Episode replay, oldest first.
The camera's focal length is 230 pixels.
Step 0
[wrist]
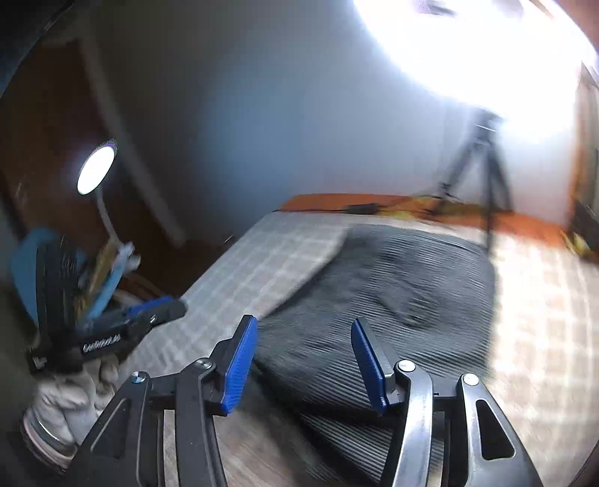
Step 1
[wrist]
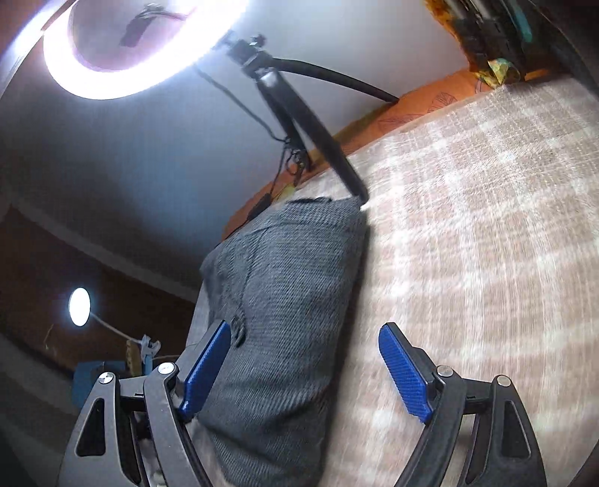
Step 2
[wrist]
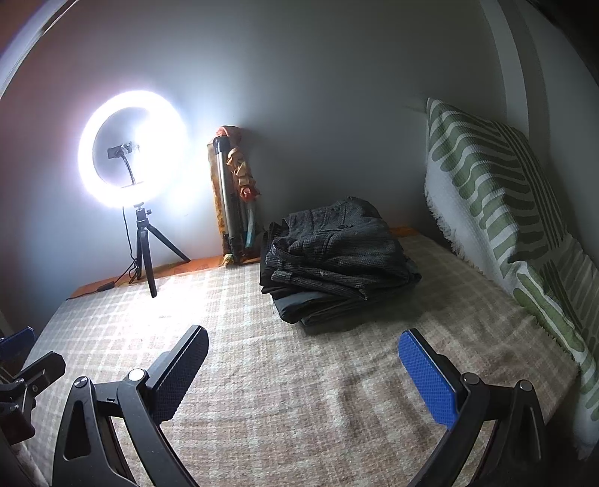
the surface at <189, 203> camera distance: 53.4 centimetres
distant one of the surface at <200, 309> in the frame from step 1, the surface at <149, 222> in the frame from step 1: The surface at <149, 222> in the frame from step 1
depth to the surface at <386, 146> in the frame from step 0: 36.3 centimetres
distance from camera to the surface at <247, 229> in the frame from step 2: 54.3 centimetres
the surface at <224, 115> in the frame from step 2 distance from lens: 44.8 centimetres
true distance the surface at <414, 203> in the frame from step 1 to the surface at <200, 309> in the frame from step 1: 39.7 centimetres
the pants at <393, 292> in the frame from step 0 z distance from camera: 20.7 centimetres
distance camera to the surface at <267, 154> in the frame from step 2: 52.5 centimetres
